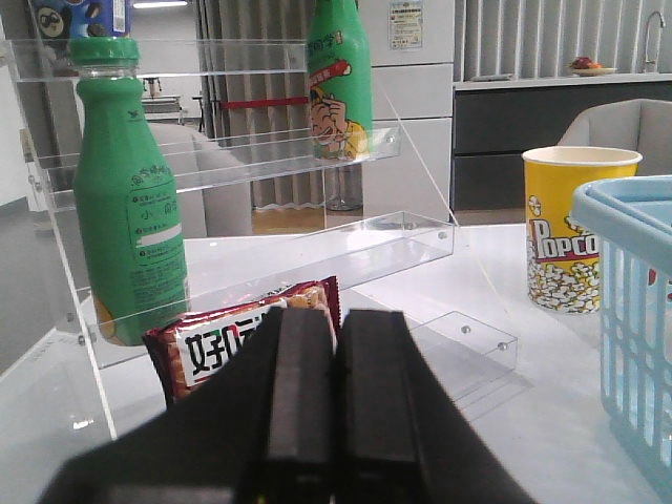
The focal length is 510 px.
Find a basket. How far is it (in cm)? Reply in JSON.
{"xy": [626, 210], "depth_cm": 32.1}
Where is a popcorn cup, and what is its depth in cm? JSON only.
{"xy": [563, 254], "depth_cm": 57.7}
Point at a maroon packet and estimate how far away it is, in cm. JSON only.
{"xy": [187, 351], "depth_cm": 32.8}
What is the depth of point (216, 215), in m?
1.756
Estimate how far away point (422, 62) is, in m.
3.342
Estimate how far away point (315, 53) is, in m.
0.509
